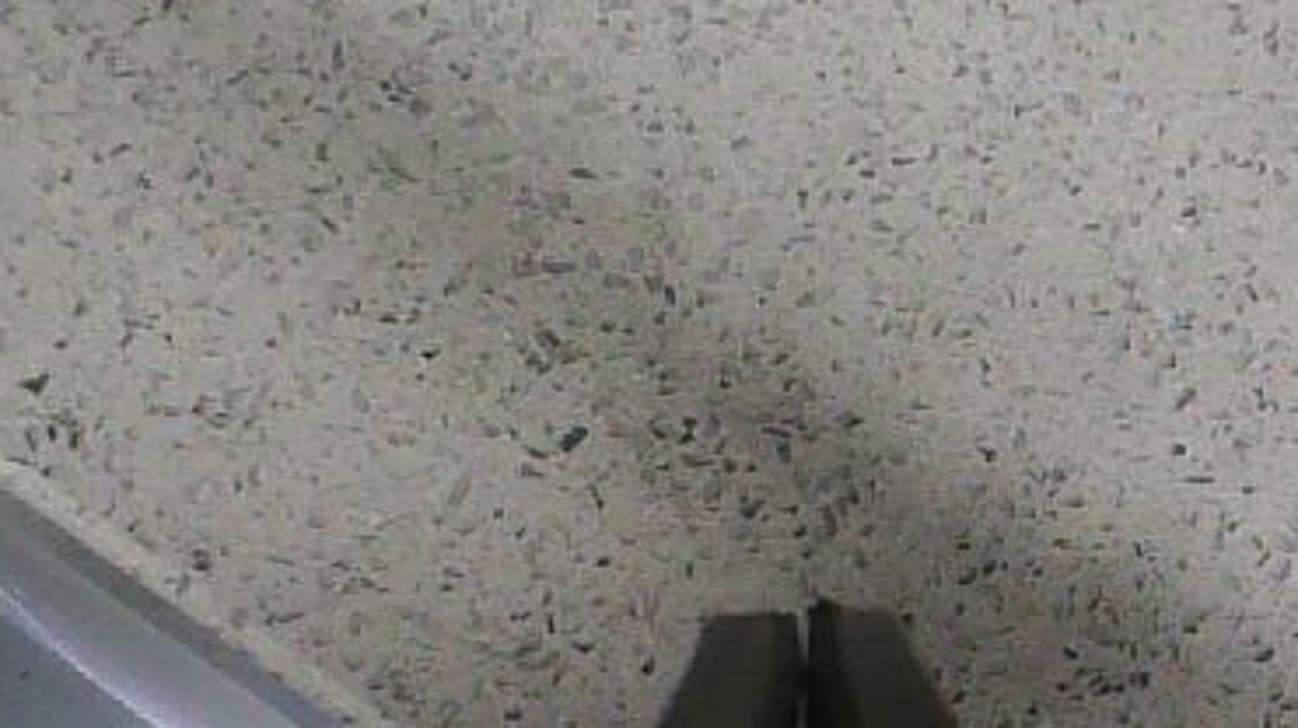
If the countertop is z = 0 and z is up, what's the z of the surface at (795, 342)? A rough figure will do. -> It's 0 in up.
